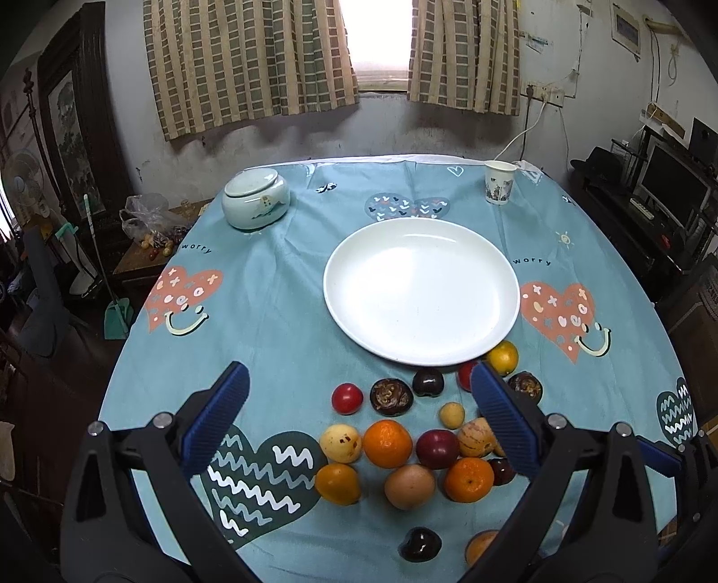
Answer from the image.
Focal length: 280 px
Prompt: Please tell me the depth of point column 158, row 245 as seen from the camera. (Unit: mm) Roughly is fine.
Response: 927mm

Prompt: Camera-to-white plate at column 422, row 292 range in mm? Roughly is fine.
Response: 355mm

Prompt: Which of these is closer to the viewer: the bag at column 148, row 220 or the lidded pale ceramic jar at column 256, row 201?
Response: the lidded pale ceramic jar

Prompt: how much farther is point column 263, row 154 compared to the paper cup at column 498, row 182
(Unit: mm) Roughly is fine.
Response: 605mm

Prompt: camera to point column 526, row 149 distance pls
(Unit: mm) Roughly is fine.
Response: 994mm

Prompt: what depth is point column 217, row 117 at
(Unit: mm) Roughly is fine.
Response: 880mm

